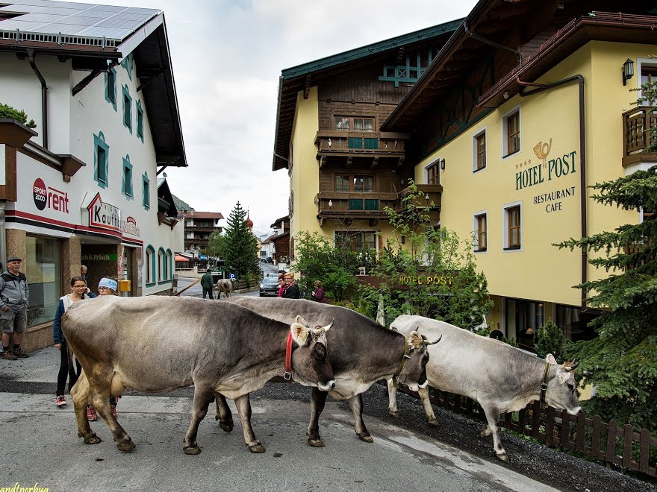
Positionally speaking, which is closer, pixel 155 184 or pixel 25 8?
pixel 25 8

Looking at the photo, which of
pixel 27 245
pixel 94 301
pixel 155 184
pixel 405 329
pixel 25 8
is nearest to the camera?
pixel 94 301

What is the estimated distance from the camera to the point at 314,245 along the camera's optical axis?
63.0 feet

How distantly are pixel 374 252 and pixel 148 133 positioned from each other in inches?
515

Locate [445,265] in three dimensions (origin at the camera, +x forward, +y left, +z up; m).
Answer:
(9.53, -2.40, -0.39)

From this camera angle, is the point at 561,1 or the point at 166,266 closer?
the point at 561,1

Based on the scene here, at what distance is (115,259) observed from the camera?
54.5 feet

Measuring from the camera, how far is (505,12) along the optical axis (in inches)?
512

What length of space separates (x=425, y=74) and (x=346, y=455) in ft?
51.1

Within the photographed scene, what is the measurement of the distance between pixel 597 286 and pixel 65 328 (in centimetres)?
628

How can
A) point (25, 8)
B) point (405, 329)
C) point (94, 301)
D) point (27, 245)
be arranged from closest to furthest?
point (94, 301) → point (405, 329) → point (27, 245) → point (25, 8)

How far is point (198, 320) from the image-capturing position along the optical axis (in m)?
4.91

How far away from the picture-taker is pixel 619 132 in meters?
10.7

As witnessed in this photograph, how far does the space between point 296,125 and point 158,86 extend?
7.02 metres

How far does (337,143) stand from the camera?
23.0 meters

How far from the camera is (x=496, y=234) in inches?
593

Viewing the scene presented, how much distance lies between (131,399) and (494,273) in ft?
38.7

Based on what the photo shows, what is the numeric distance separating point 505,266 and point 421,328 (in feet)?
29.9

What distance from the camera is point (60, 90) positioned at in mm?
12250

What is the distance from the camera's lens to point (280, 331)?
16.9 ft

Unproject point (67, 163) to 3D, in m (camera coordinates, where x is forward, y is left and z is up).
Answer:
(11.76, 6.45, 2.04)

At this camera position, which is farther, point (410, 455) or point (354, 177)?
point (354, 177)

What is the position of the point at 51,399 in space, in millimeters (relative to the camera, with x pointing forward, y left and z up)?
(6688, 3897, -2176)
